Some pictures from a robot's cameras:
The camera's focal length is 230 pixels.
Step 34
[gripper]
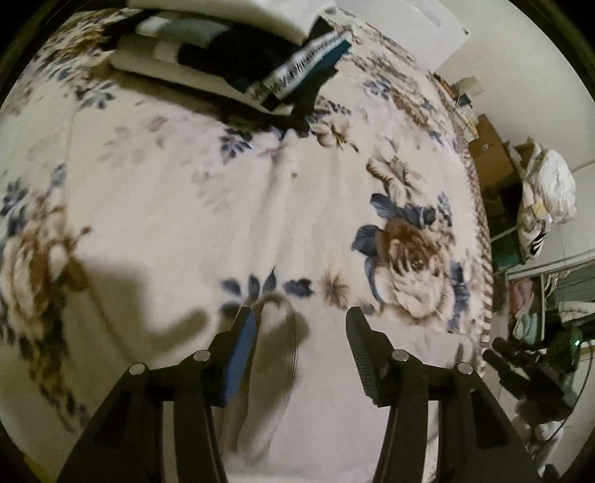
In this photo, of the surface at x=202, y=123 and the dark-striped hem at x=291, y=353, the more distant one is the surface at x=202, y=123.
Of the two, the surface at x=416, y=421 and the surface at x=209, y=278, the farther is the surface at x=209, y=278.
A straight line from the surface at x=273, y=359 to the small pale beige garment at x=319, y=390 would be 5 cm long.
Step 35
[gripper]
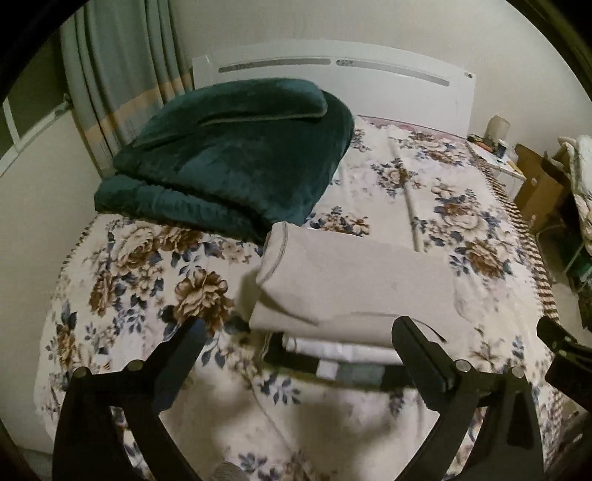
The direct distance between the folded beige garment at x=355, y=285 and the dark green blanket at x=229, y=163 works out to 39 cm.
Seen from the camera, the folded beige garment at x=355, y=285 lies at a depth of 29 cm.
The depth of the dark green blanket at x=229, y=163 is 49 cm.
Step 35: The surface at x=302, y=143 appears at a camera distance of 56 cm.
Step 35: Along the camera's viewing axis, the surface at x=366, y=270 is 30 cm out.
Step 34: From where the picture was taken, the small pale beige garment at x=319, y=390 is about 17 cm away.
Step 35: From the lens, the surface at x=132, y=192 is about 56 cm away.
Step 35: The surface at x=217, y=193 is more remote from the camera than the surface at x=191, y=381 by 15 cm.
